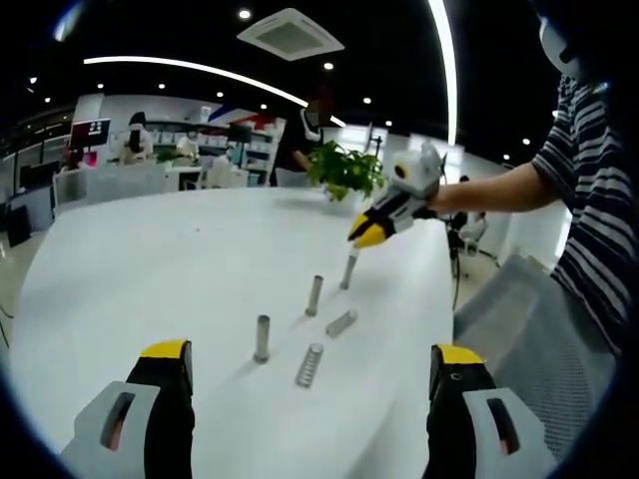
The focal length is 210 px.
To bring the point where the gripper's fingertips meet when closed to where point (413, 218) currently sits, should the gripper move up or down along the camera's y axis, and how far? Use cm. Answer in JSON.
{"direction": "up", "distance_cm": 10.4}

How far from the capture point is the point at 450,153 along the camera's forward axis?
3.631m

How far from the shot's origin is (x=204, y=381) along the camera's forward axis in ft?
0.482

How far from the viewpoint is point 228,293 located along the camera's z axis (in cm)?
28.3

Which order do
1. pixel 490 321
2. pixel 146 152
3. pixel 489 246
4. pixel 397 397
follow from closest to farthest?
pixel 397 397
pixel 490 321
pixel 146 152
pixel 489 246

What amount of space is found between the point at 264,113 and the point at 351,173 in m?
5.086

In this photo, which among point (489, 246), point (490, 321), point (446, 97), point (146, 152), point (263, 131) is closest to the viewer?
point (490, 321)

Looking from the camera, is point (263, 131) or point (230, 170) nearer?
point (230, 170)

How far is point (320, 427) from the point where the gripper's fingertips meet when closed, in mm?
95

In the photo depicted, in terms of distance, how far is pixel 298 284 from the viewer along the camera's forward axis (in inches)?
13.64

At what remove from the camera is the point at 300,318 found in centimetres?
26.8

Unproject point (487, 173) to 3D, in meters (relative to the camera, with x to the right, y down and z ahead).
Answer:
(3.689, -1.605, 3.227)

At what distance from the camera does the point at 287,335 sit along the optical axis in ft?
0.769

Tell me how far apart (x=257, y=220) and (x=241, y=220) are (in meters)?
0.052

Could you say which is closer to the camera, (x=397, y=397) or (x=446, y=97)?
(x=397, y=397)

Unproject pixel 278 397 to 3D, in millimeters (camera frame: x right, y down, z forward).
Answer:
(-35, 136, 154)

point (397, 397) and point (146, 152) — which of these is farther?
point (146, 152)

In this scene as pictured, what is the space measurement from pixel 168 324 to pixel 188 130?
5.057 metres

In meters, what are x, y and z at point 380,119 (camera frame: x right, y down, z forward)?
(1.516, -3.019, 4.148)

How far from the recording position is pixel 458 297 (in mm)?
1949

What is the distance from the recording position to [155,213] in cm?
55.1

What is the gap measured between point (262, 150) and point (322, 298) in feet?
16.242

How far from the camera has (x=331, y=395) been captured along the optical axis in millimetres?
165

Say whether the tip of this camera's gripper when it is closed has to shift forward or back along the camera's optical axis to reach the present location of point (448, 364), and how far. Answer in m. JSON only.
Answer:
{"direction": "back", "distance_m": 0.042}

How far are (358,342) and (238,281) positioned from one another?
7.99 inches

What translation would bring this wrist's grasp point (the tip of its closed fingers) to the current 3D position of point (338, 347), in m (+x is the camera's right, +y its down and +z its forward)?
(0.023, 0.060, 0.113)

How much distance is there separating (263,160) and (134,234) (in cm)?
469.6
